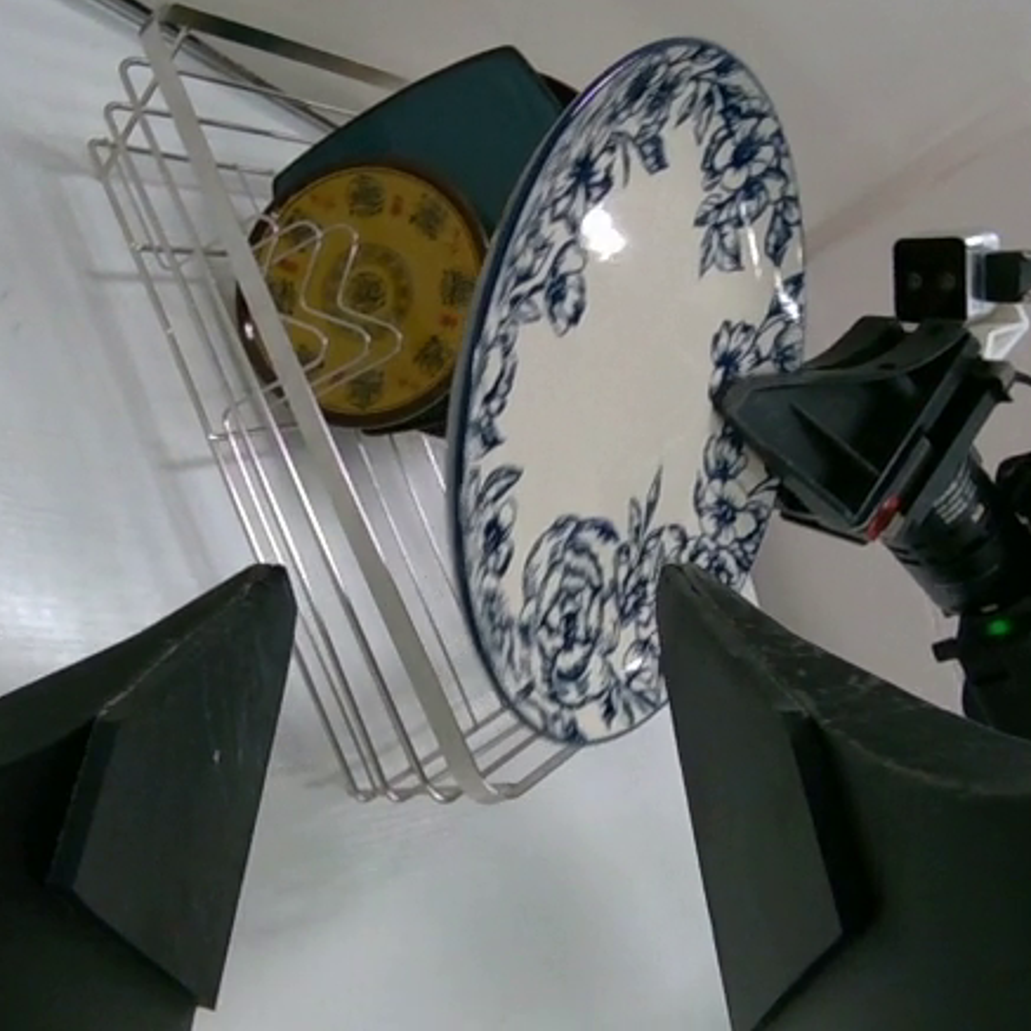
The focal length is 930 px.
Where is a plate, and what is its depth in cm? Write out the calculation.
Pixel: (645, 270)
Edge pixels: (556, 739), (691, 42)
Apparent span = √((691 - 556)² + (739 - 42)²) = 710 px
Real span ≈ 20.8 cm
Distance from the camera = focal length × real span / apparent span = 930 × 20.8 / 710 = 27.2 cm
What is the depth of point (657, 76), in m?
0.261
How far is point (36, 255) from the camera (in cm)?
44.8
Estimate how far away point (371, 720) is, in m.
0.493
